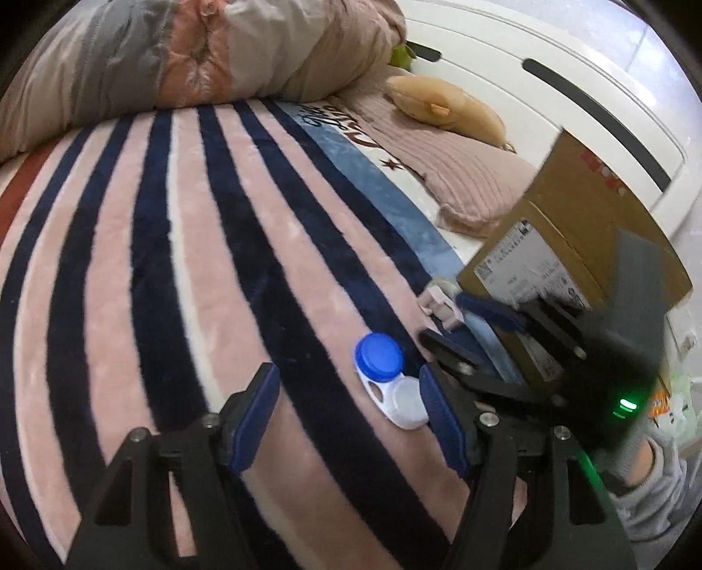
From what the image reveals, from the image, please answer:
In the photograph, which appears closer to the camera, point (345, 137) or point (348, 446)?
point (348, 446)

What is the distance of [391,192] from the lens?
31.0cm

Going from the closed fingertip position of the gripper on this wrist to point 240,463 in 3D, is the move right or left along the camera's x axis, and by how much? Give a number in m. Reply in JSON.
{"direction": "left", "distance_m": 0.033}

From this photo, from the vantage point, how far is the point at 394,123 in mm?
406

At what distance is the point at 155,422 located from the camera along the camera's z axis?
0.093m

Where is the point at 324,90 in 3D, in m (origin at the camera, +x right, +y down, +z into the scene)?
(-0.055, -0.435, 0.445)

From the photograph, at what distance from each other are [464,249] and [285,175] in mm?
218

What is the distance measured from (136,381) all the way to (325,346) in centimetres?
11.1

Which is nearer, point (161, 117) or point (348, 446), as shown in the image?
point (348, 446)

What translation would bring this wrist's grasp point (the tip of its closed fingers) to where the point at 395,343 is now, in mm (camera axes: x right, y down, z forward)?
(27, -7, 29)

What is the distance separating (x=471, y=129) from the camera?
0.384 m

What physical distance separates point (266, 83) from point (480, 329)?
0.509m

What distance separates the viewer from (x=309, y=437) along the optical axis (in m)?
0.121

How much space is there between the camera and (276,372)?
11.7 cm

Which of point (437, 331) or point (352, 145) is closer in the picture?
point (437, 331)

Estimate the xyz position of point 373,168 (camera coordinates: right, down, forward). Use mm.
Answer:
(32, -175, 338)

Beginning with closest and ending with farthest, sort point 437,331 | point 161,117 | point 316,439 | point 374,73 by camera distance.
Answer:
1. point 316,439
2. point 437,331
3. point 161,117
4. point 374,73

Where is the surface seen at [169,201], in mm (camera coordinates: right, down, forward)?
(-150, -80, 177)

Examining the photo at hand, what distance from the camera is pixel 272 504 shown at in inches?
3.68

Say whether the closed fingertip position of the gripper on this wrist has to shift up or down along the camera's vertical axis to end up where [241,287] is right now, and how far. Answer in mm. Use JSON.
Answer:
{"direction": "up", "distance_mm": 40}

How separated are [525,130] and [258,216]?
74.6 cm

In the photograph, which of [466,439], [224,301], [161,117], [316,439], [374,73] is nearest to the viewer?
[466,439]

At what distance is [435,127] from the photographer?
38.4 centimetres

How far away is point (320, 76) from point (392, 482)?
59.7cm

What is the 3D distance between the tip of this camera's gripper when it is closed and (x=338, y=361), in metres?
0.025

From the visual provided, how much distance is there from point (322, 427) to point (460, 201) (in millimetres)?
298

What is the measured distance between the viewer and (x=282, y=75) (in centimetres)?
34.8
